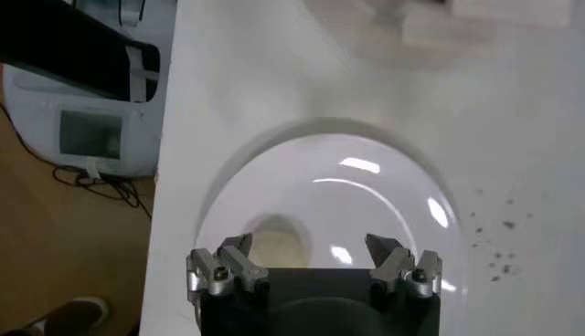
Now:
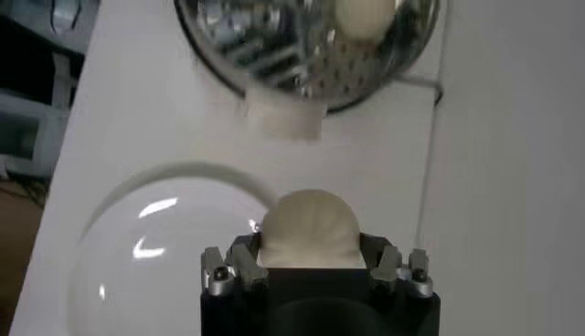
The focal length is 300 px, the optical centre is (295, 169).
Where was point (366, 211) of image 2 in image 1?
[545, 159]
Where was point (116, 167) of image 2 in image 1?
[227, 134]
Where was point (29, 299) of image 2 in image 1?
[156, 298]
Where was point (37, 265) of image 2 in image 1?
[157, 257]
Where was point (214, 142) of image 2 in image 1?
[338, 90]
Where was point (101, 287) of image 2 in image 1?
hidden
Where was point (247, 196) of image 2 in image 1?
[394, 152]
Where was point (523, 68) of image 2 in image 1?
out of view
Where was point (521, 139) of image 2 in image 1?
out of view
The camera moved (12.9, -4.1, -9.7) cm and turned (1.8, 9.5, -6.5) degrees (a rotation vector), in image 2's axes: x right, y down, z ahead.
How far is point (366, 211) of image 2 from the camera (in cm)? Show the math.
In image 1: (545, 159)
Lens distortion: small
With the camera's turn undone = (545, 159) rotated by (-1.8, -9.5, 6.5) degrees = (470, 192)
Shift in x = 470 − 366 = 104 px
Pixels from centre = 470 − 295 = 175 px
Depth = (focal length × move right − pixels from centre × move ahead) ÷ shift = (300 × 12.9 − 175 × (-9.7)) ÷ 104 = (3870 − (-1697.5)) ÷ 104 = 5567.5 ÷ 104 = 53.5 cm
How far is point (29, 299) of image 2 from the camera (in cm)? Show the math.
In image 1: (156, 298)
Lens distortion: small
With the camera's turn undone = (156, 298) rotated by (-1.8, -9.5, 6.5) degrees = (71, 302)
Shift in x = 71 − 29 = 42 px
Pixels from centre = 71 − 295 = -224 px
Depth = (focal length × move right − pixels from centre × move ahead) ÷ shift = (300 × 12.9 − (-224) × (-9.7)) ÷ 42 = (3870 − 2172.8) ÷ 42 = 1697.2 ÷ 42 = 40.4 cm
